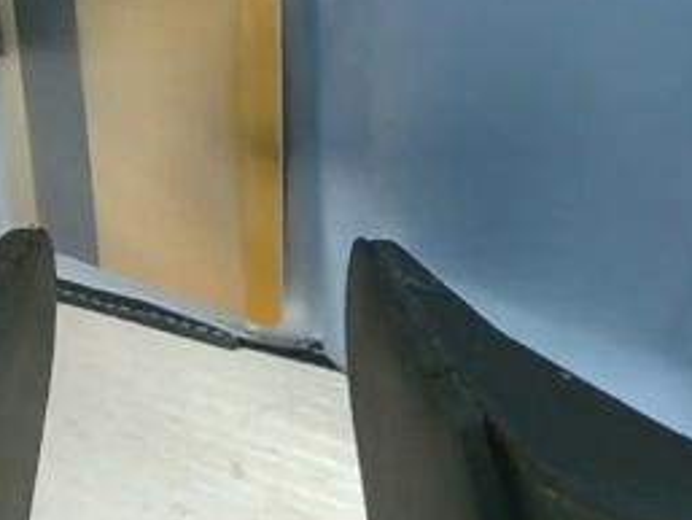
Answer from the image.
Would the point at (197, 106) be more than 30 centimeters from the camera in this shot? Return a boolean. false
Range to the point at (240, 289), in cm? Close to 18.2 centimeters.
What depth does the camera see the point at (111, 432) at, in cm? It's roughly 22.5 centimeters from the lens.
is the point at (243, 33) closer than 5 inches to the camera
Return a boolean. false
